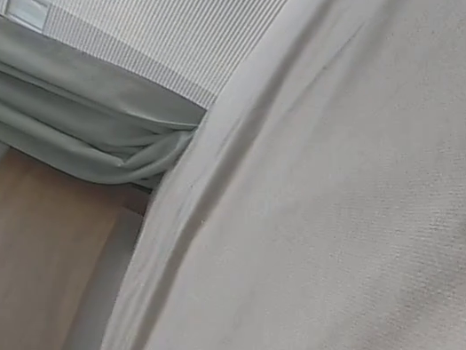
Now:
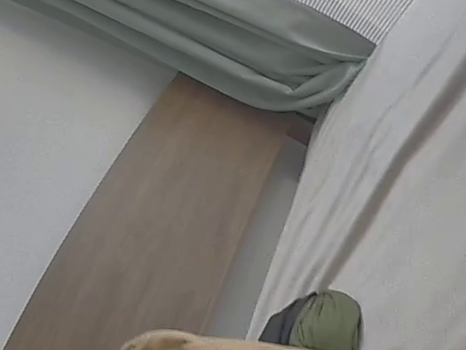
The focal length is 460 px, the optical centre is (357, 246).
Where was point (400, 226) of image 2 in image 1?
[178, 308]
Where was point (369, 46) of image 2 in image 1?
[200, 113]
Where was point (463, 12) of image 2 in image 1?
[263, 75]
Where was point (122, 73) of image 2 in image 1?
out of view
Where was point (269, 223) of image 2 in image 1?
[106, 301]
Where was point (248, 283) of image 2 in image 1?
out of view
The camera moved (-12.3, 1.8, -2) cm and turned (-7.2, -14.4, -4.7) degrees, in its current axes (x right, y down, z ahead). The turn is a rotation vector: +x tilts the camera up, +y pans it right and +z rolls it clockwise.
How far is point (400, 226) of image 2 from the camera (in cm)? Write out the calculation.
Same point in image 1: (178, 308)
Lens distortion: too large to triangulate
Depth: about 54.3 cm
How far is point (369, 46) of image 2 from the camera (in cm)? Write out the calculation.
Same point in image 1: (200, 113)
Lens distortion: too large to triangulate
Depth: about 129.7 cm
